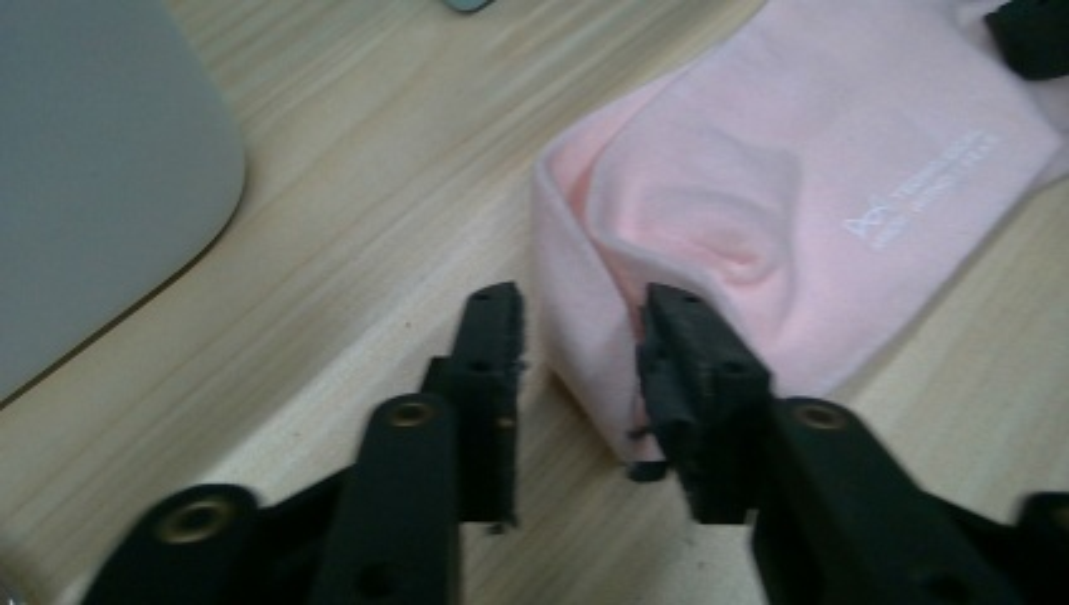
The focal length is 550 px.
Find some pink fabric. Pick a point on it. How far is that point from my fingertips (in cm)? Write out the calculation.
Where the fingertips would meet: at (580, 338), depth ≈ 11.4 cm
Pink fabric: at (792, 182), depth ≈ 12.7 cm
Forward = object depth − fingertip depth = 12.7 − 11.4 = 1.3 cm
Right of the fingertips ≈ 5.1 cm
Down from the fingertips ≈ -3.5 cm
Total distance = √(forward² + right² + down²) = √(1.3² + 5.1² + (-3.5)²) = 6.3 cm
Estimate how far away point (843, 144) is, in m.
0.132
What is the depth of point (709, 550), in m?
0.111
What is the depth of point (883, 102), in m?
0.138
